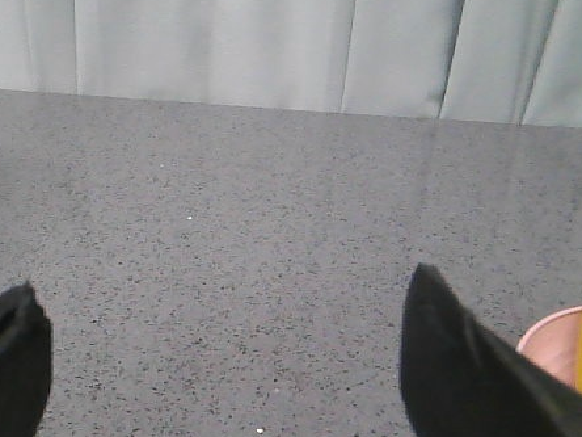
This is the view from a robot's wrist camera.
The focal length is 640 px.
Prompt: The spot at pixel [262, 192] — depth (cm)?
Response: 57.6 cm

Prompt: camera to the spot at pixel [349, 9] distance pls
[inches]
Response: 28.3 in

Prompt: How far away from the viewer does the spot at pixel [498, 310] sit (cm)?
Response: 44.8 cm

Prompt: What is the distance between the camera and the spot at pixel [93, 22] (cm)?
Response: 73.0 cm

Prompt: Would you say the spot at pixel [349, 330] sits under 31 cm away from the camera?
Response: no

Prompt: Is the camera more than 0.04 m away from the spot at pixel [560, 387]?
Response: yes

